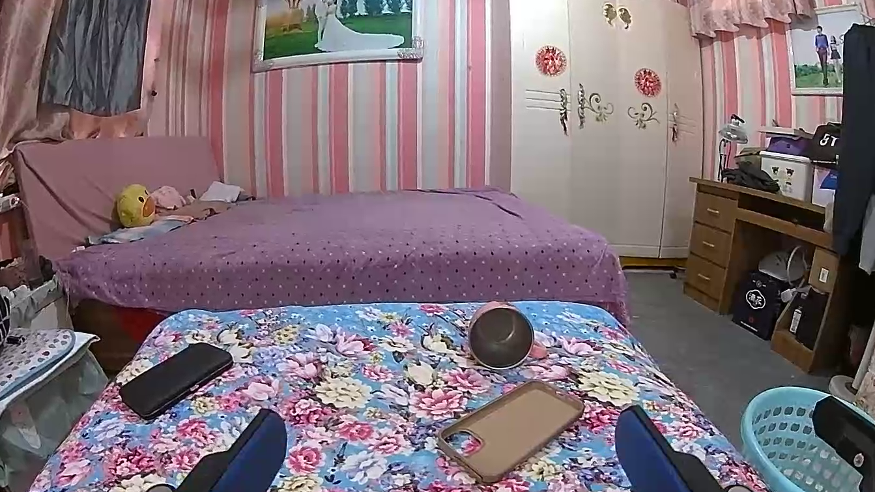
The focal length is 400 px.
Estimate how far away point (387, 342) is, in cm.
53.4
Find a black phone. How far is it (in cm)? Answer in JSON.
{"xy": [175, 378], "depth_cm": 40.1}
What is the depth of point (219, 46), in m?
2.39
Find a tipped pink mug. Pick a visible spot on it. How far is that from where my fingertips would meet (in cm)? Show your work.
Where the fingertips would meet: at (446, 405), depth ≈ 13.1 cm
Tipped pink mug: at (504, 335), depth ≈ 50.7 cm
Forward = object depth - fingertip depth = 50.7 - 13.1 = 37.6 cm
Right of the fingertips ≈ 7.2 cm
Down from the fingertips ≈ 1.0 cm
Straight-line distance = sqrt(forward^2 + right^2 + down^2) = sqrt(37.6^2 + 7.2^2 + 1.0^2) = 38.3 cm
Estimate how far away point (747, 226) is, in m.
1.75
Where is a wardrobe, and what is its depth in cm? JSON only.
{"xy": [605, 114], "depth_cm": 237.6}
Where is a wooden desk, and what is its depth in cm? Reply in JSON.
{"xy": [748, 238], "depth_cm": 177.1}
